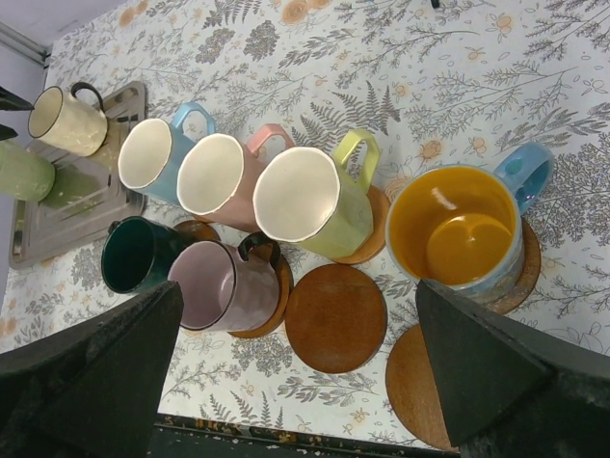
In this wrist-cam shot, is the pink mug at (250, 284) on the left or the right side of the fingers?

Hmm, left.

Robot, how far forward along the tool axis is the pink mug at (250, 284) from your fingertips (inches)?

5.4 in.

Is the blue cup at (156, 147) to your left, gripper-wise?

Yes

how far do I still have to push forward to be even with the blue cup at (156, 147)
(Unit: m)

0.288 m in the pointing direction.

